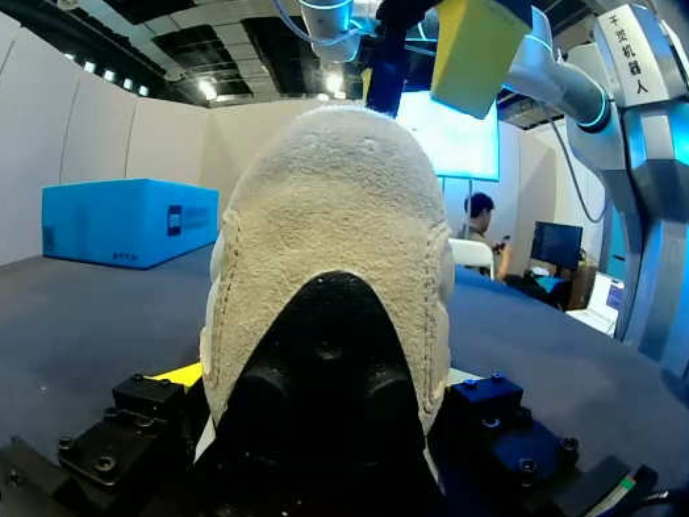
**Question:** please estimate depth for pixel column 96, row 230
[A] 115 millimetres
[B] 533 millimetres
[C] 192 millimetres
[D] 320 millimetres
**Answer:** [D]

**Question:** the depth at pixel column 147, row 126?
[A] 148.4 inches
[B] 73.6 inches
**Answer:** [B]

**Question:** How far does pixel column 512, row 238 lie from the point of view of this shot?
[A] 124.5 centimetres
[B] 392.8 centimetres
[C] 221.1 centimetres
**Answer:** [C]

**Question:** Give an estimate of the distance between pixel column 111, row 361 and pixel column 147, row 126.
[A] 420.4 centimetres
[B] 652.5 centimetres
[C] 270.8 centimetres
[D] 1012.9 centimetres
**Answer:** [C]

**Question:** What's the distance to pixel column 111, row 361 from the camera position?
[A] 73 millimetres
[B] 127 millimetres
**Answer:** [B]

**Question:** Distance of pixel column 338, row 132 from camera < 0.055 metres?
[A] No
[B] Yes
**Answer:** [A]

